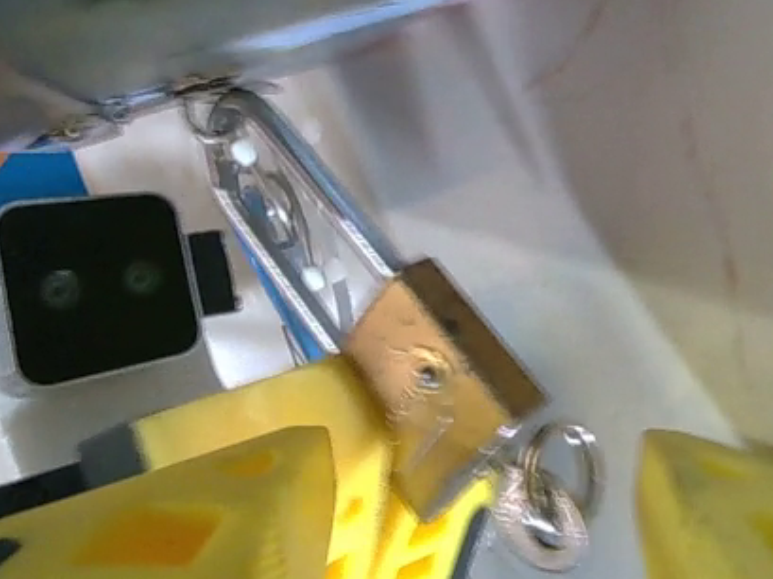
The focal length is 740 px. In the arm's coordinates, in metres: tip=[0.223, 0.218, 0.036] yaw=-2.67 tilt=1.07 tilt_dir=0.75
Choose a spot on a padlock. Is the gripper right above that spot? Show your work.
Padlock: pixel (443, 386)
Where the gripper would land: (508, 453)
Offset right in the image ≈ -0.011 m
Offset up in the image ≈ 0.002 m
Image right, in the arm's axes = (cos(yaw), sin(yaw)) = (cos(-2.67), sin(-2.67)) = (-0.891, -0.454)
Image up, in the arm's axes = (-sin(yaw), cos(yaw)) = (0.454, -0.891)
Move = offset right × image right + offset up × image up = -0.011 × (-0.891, -0.454) + 0.002 × (0.454, -0.891) = (0.011, 0.003) m
New position = tip + move = (0.223, 0.218) + (0.011, 0.003) = (0.234, 0.221) m
Length of the move = √(0.011² + 0.003²) = 0.011 m
Lined up (within 0.02 m)? 0.011 < 0.02, so yes
